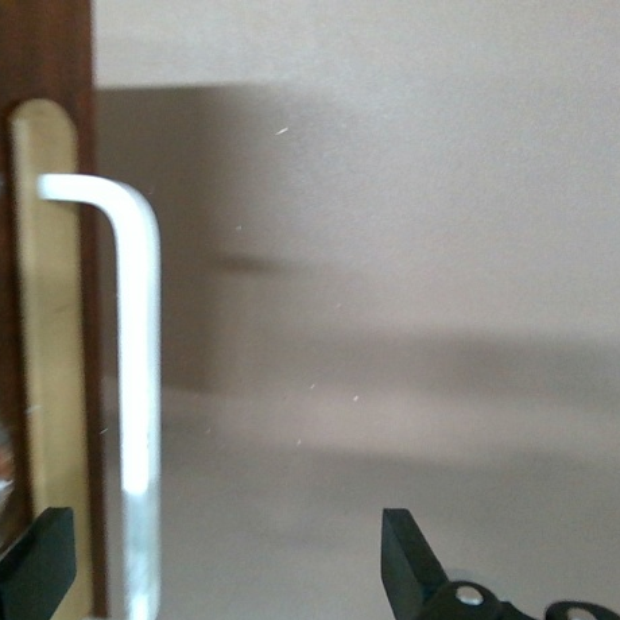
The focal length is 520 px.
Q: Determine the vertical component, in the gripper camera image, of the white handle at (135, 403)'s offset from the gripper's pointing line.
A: Up 3.9 centimetres
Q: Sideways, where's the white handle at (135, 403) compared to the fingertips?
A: Left 2.9 centimetres
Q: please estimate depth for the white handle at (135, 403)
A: Approximately 16.3 centimetres
